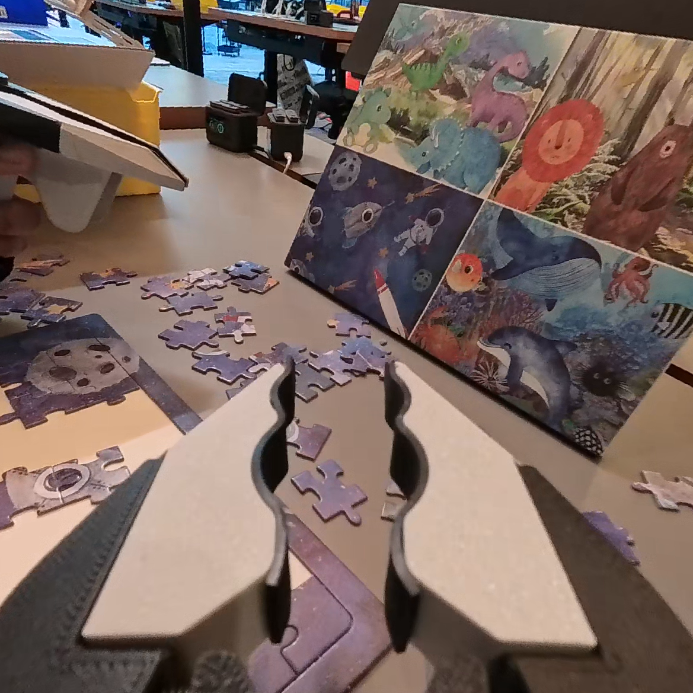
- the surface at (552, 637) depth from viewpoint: 59 millimeters.
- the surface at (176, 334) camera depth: 344 millimeters.
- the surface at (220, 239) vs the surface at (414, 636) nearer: The surface at (414, 636).
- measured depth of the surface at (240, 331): 355 millimeters.
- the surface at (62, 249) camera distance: 436 millimeters.
